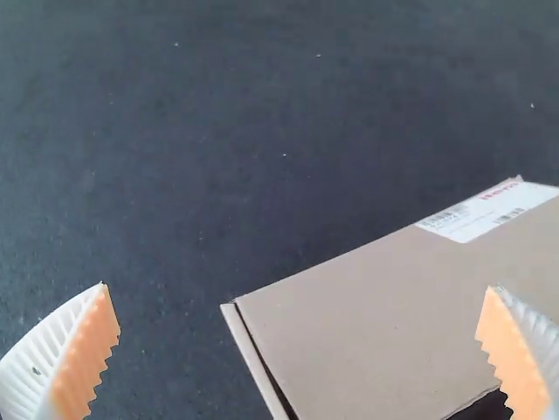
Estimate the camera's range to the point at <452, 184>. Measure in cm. Approximately 34.8 cm.
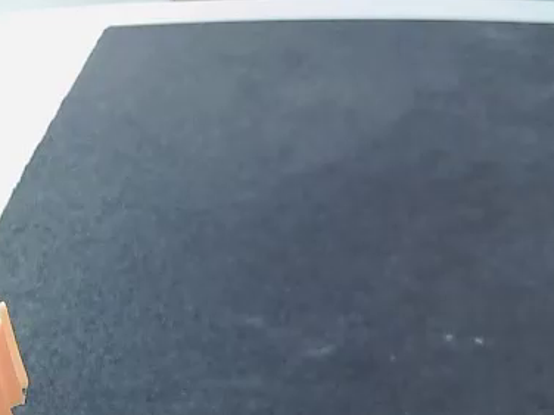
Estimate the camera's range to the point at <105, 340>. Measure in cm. Approximately 42.9 cm.
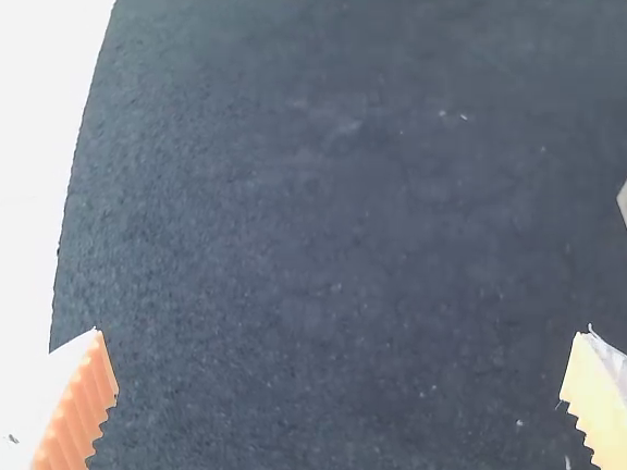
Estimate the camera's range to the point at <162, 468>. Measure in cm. Approximately 32.5 cm.
